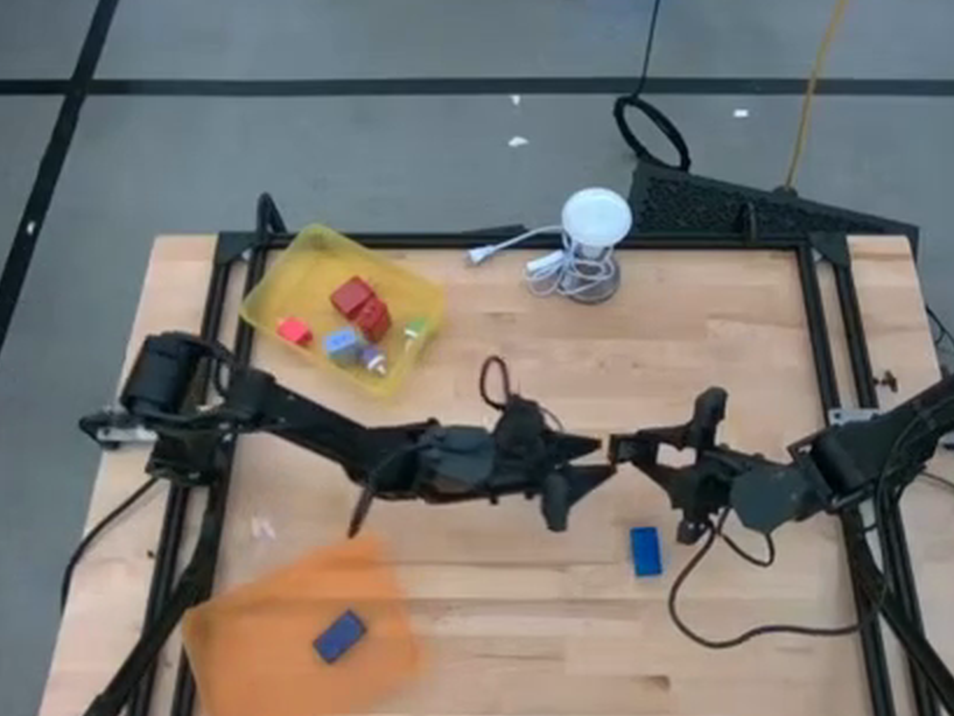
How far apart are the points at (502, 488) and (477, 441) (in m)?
0.100
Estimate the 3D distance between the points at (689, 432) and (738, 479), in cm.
7.1
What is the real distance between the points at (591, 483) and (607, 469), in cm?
2.4
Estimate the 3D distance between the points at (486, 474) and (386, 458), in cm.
11.0
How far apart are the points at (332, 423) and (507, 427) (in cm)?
18.8
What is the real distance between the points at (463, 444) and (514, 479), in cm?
10.4
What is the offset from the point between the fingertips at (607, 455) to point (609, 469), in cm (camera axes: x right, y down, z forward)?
-0.1, 1.2, -3.0
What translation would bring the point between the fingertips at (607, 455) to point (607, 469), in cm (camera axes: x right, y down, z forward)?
-0.4, 1.1, -3.2
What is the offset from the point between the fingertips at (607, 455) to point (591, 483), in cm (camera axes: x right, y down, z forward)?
-2.3, 2.6, -3.6
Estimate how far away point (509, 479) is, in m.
0.819
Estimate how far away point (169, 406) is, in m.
0.681
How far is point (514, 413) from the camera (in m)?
0.808
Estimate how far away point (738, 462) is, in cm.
80.1
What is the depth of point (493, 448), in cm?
83.0
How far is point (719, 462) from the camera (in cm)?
79.0
